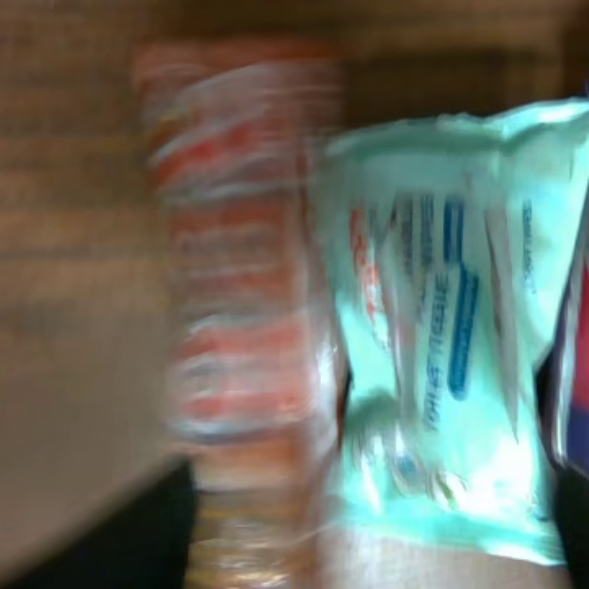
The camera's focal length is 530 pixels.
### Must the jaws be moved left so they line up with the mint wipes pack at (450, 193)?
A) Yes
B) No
B

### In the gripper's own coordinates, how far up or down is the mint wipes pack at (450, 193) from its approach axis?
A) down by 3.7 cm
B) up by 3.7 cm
B

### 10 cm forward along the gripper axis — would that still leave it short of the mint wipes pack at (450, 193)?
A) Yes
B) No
B

